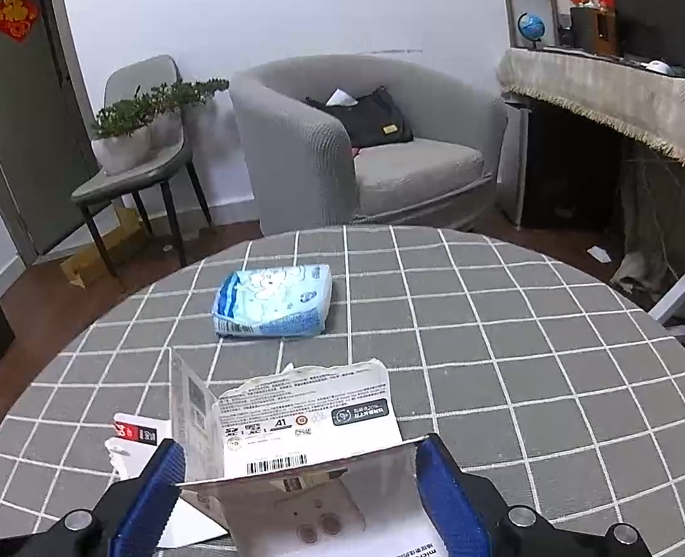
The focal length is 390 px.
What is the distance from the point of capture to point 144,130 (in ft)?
3.924

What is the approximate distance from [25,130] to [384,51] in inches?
81.69

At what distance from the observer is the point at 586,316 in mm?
227

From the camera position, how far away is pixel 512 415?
0.172m

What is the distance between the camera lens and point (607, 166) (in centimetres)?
125.3

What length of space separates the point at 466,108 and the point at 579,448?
1146 millimetres

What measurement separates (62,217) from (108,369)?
8.140 feet

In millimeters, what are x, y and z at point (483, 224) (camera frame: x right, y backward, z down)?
(567, -1487, -230)

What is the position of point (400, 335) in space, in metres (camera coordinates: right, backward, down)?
(0.035, -0.228, 0.033)

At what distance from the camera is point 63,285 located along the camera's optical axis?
149.1 cm

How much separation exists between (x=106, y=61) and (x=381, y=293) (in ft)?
5.662

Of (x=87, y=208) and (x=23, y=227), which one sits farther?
(x=23, y=227)

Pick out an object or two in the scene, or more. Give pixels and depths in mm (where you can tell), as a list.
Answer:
- blue tissue pack (275, 293): 246 mm
- plant (125, 118): 1046 mm
- long draped counter (681, 100)
- grey armchair (364, 151): 1133 mm

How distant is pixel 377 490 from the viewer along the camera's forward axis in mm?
125

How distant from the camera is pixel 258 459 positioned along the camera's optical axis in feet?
0.500

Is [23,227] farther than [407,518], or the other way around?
[23,227]

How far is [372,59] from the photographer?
49.37 inches

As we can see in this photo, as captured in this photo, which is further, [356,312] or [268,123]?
[268,123]
